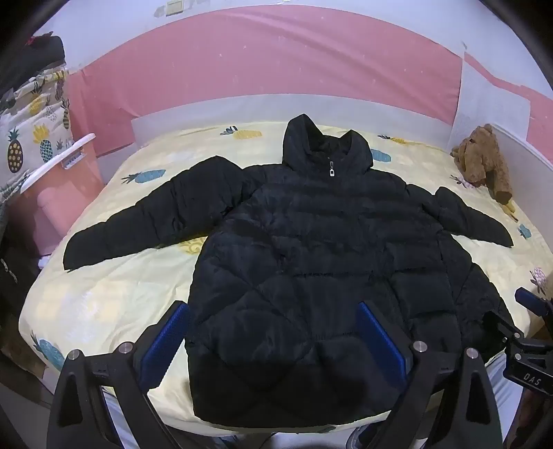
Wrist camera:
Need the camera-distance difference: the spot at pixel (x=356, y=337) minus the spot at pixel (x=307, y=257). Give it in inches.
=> -3.1
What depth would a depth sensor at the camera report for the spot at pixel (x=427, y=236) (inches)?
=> 12.9
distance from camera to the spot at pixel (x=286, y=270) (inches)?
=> 10.6
